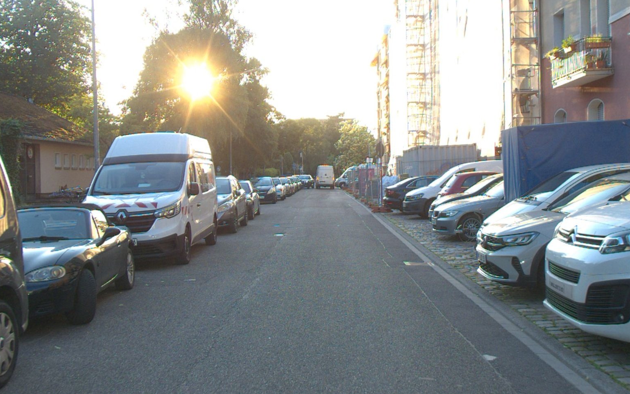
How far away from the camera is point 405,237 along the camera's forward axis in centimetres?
1738

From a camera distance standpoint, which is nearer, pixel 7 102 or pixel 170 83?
pixel 7 102

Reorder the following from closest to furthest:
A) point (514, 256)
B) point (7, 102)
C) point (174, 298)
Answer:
1. point (514, 256)
2. point (174, 298)
3. point (7, 102)

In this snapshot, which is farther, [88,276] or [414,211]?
[414,211]

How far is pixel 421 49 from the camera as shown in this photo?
47913mm

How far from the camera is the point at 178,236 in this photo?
1154 cm

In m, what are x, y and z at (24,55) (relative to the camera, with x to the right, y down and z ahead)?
(-20.17, -9.33, 46.08)

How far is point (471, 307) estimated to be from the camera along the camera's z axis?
319 inches

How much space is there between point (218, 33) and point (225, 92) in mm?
3736

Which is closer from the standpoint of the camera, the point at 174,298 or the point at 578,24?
the point at 174,298

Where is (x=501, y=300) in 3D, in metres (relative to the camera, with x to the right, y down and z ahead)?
(2.38, 1.25, 8.39)

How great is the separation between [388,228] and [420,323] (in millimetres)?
13047

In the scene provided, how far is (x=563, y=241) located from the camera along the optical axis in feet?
21.1

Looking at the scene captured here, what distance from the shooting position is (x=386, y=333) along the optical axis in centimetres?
667

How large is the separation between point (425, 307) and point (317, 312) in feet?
4.61

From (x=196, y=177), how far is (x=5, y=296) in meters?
8.20

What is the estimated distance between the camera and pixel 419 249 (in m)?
14.7

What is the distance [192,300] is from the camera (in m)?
8.48

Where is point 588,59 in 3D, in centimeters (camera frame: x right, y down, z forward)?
(921, -440, 2189)

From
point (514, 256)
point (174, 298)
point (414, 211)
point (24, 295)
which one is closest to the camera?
point (24, 295)

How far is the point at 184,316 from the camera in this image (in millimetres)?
7480

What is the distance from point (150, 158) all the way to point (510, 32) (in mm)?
17910

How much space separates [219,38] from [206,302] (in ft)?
123
